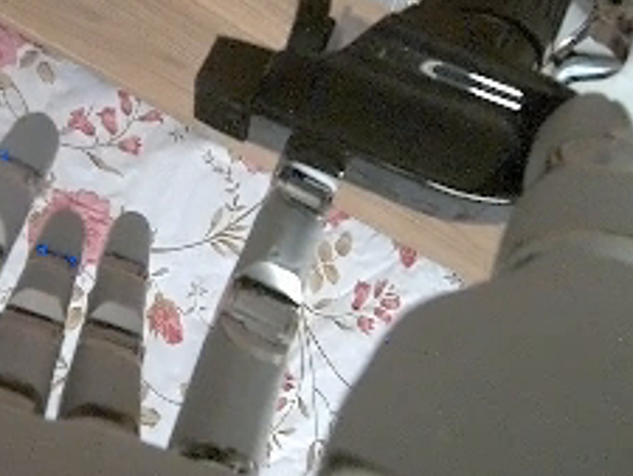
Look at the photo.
Query: Compared with the surface at x=173, y=283, is the surface at x=386, y=308 closer to the camera?
Result: no
Query: Compute the depth of the surface at x=119, y=77 in camera coordinates. Use cm. Round it. Tell me briefly.
Result: I'd say 59 cm.
Query: At what distance from the camera does the surface at x=350, y=305 appear, in cm? Round it. Tell me briefly.
Result: 68 cm from the camera.
